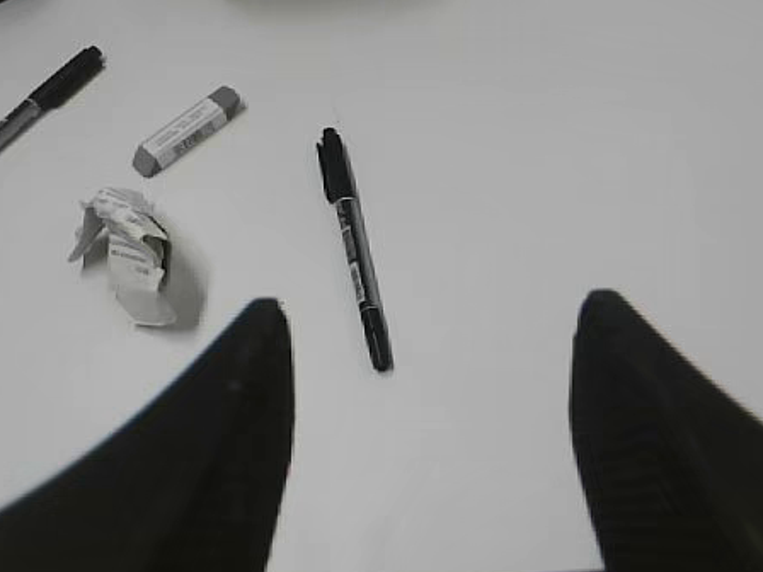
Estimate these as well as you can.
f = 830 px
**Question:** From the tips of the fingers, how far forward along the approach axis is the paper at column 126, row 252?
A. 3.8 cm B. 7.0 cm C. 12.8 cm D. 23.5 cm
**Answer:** D

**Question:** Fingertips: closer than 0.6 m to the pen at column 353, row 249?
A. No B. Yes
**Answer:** B

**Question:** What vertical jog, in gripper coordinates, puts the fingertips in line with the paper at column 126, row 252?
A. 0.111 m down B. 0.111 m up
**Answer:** A

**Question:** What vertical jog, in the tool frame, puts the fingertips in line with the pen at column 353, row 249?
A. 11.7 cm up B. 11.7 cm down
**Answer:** B

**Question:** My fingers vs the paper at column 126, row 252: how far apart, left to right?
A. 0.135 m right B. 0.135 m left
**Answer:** B

